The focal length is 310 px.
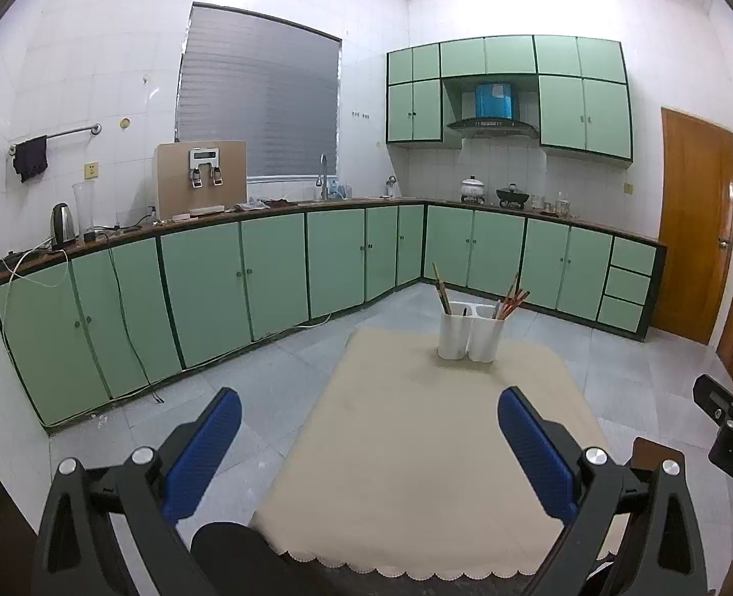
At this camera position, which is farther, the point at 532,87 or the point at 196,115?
the point at 532,87

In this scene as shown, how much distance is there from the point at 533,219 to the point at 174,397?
2.65 m

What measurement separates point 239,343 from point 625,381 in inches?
89.83

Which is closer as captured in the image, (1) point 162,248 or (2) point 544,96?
(1) point 162,248

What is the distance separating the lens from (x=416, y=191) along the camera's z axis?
11.041 feet

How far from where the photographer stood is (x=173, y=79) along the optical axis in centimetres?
130.4

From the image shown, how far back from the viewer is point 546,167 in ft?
7.82

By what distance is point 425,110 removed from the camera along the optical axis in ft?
8.43

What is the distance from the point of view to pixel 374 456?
1.489ft

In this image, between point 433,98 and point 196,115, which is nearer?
point 196,115

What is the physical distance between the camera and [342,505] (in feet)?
1.19

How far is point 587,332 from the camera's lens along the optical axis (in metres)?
1.97

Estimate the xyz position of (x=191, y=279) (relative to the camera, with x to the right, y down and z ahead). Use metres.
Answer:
(-0.842, -0.091, 1.347)

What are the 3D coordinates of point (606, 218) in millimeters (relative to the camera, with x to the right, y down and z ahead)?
(2139, -723, 2129)

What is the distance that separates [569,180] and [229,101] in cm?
284.0

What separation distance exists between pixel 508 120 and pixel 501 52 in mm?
690

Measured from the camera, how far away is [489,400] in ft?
1.91

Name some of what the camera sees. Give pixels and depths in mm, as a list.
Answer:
- white two-cup holder (470, 333): 697 mm
- desk (419, 455): 454 mm
